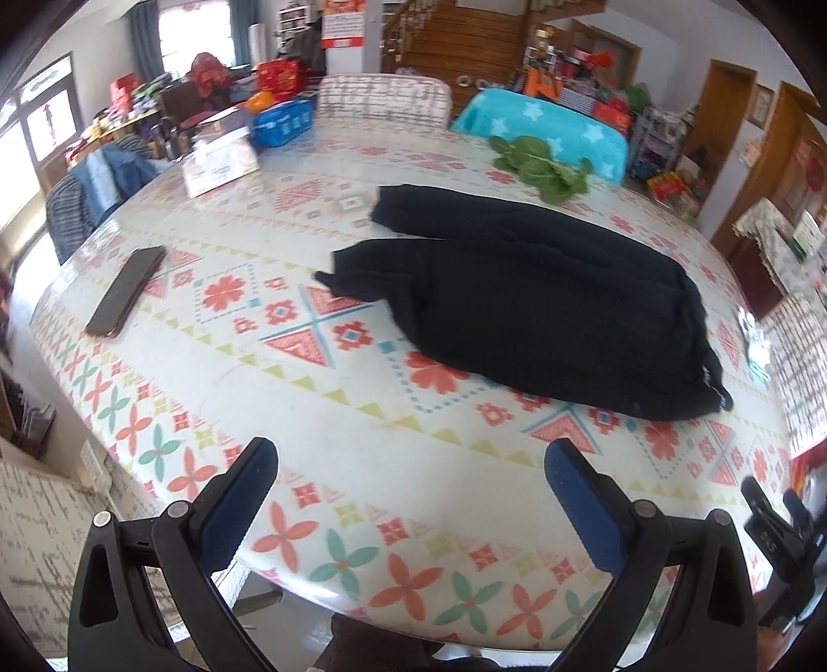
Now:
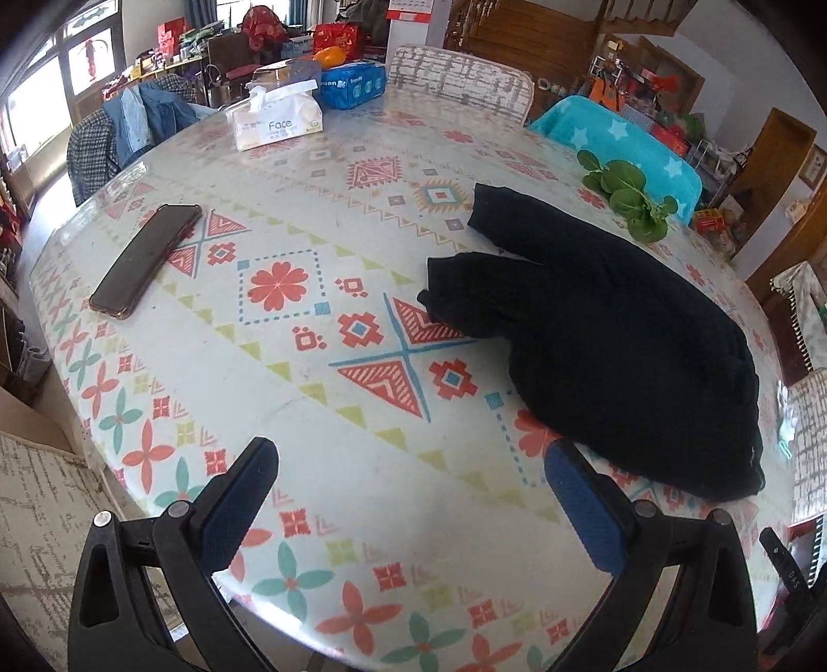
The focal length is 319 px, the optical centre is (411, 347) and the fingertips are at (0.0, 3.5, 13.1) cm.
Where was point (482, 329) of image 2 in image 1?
[374, 295]
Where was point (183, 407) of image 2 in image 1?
[159, 388]
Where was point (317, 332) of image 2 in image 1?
[251, 319]
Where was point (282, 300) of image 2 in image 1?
[226, 302]
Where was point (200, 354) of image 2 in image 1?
[169, 349]
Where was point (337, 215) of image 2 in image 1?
[266, 234]
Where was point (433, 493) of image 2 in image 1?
[338, 423]
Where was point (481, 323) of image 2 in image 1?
[373, 291]
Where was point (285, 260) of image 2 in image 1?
[228, 274]
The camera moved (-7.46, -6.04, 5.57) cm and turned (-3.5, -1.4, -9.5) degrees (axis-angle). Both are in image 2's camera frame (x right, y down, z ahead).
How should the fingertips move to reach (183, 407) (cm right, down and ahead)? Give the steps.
Same point in image 1: (159, 388)
Lens distortion: too large to triangulate
Estimated depth ≈ 19.0 cm
Right of the camera ≈ -17.0 cm
Down from the camera ≈ 4.5 cm
From the fingertips = (right, down, depth) - fingertips = (-17.0, 4.5, 19.0) - (0.0, 3.5, 13.1) = (-17.0, 1.0, 5.9) cm
Is that point where the fingertips would close? no
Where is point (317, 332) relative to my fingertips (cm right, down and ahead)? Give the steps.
Same point in image 1: (251, 319)
Lens distortion: too large to triangulate
Estimated depth ≈ 23.8 cm
Right of the camera ≈ -7.2 cm
Down from the camera ≈ -1.2 cm
From the fingertips = (right, down, depth) - fingertips = (-7.2, -1.2, 23.8) - (0.0, 3.5, 13.1) = (-7.2, -4.7, 10.7) cm
Is that point where the fingertips would close? no
